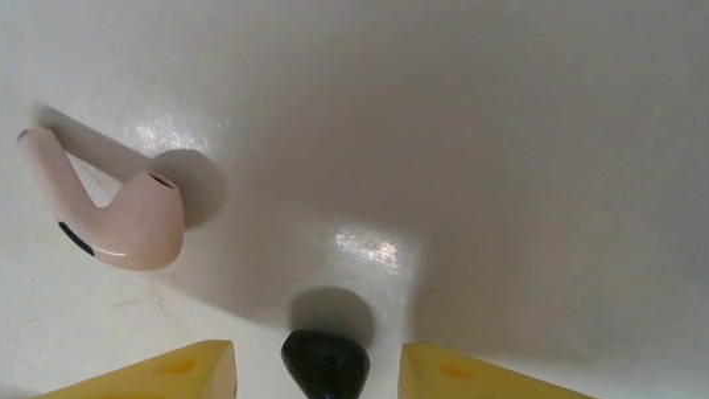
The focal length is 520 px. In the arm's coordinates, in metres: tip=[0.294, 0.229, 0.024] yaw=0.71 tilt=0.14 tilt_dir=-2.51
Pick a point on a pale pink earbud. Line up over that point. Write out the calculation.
Pale pink earbud: pixel (135, 233)
Where the gripper would land: (317, 365)
Offset right in the image ≈ -0.029 m
Offset up in the image ≈ 0.028 m
Image right, in the arm's axes = (cos(yaw), sin(yaw)) = (cos(0.71), sin(0.71)) = (0.758, 0.652)
Image up, in the arm's axes = (-sin(yaw), cos(yaw)) = (-0.652, 0.758)
Move = offset right · image right + offset up · image up = -0.029 · (0.758, 0.652) + 0.028 · (-0.652, 0.758) = (-0.040, 0.002) m
Target = tip + move = (0.294, 0.229) + (-0.040, 0.002) = (0.254, 0.231) m
Distance to move = √((-0.040)² + 0.002²) = 0.040 m
Lined up before moving (within 0.02 m)? 0.040 ≥ 0.02, so no
